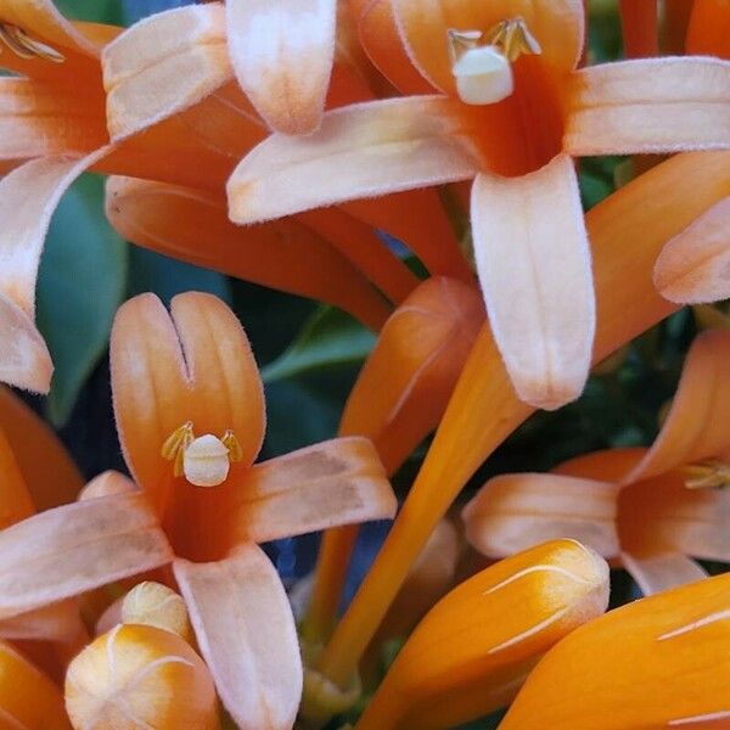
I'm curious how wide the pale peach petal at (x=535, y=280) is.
Around 7 millimetres
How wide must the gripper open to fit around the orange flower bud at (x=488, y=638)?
Around 7 millimetres
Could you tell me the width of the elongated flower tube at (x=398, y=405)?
Around 6 millimetres
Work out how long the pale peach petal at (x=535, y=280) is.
Around 14 millimetres
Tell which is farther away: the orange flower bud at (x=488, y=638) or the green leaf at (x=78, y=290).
The green leaf
